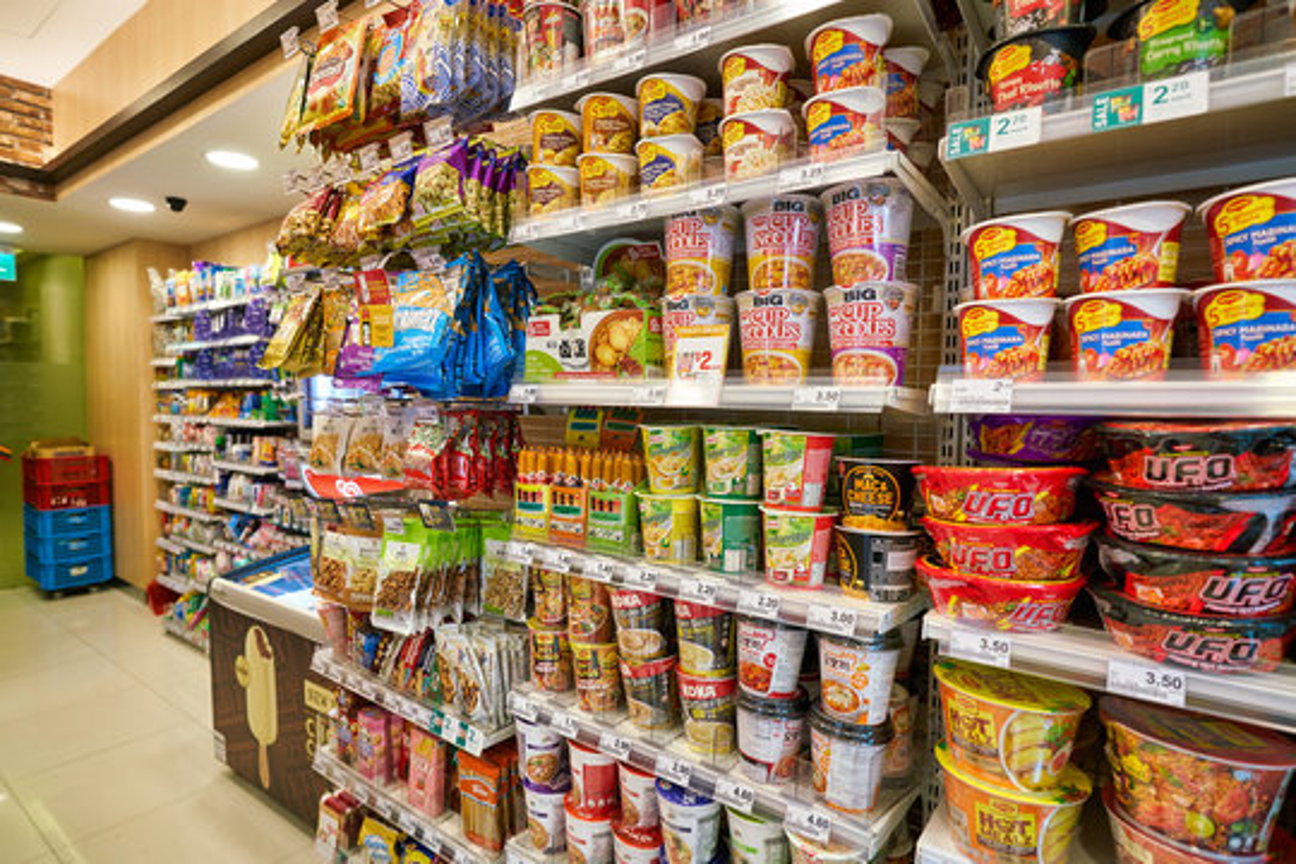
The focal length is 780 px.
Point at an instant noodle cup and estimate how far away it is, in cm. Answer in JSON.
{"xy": [999, 598], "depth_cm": 77.7}
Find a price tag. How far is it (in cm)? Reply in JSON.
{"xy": [1148, 682], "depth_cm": 70.0}
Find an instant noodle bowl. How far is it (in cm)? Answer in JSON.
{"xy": [1201, 454], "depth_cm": 67.5}
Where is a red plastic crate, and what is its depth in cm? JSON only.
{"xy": [66, 469], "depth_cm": 382.5}
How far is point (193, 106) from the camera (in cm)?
223.2
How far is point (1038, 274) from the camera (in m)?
0.78
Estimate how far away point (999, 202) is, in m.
1.01
